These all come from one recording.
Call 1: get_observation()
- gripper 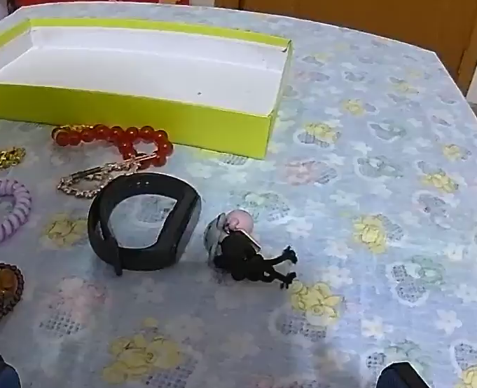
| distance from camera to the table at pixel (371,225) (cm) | 24.7 |
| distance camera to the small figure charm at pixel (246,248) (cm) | 20.4 |
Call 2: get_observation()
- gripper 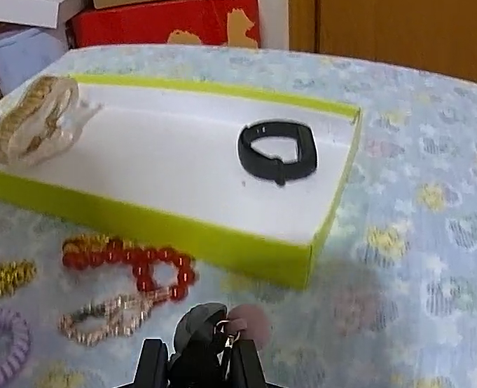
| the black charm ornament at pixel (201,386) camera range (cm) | 10.4 |
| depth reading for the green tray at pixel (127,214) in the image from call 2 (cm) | 23.9 |
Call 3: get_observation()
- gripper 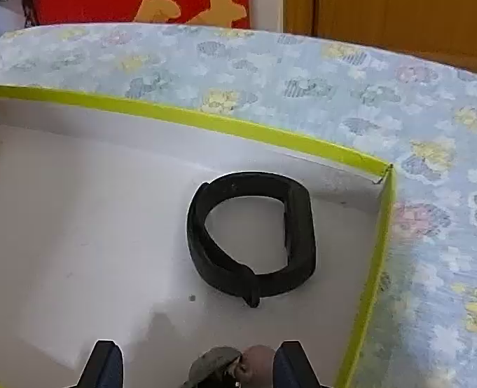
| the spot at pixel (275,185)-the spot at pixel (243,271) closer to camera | spot at pixel (243,271) |
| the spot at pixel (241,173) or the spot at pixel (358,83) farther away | spot at pixel (358,83) |
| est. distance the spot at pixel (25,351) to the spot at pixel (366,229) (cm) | 16.3 |
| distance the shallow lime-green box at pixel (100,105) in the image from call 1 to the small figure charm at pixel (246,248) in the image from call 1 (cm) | 15.4 |
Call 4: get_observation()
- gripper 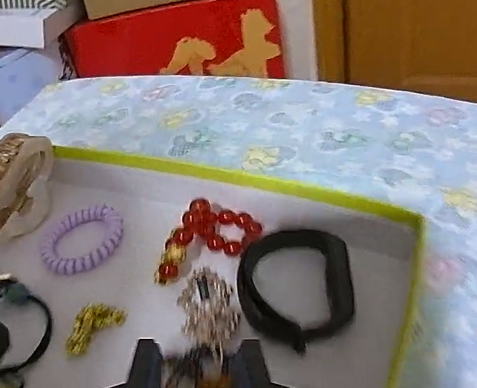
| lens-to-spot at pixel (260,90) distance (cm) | 37.1 |
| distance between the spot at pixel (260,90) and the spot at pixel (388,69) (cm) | 68.8 |
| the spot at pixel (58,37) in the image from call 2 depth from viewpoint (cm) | 81.0 |
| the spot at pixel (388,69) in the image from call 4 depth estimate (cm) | 93.8 |
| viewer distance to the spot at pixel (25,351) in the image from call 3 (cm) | 15.5 |
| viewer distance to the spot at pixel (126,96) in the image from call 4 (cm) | 40.1 |
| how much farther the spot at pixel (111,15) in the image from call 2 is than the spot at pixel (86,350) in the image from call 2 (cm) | 64.1 |
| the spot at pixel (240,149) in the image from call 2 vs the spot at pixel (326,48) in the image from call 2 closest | spot at pixel (240,149) in the image from call 2 |
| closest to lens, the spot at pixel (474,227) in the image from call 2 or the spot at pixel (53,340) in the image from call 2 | spot at pixel (53,340) in the image from call 2 |
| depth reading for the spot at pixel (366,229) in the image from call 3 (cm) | 19.8 |
